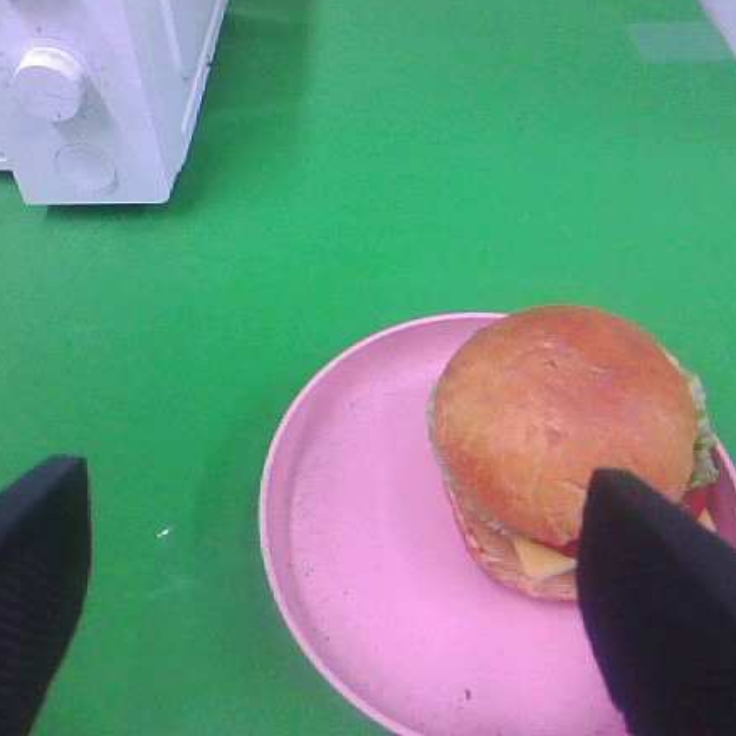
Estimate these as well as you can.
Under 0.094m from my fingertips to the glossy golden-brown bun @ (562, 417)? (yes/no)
no
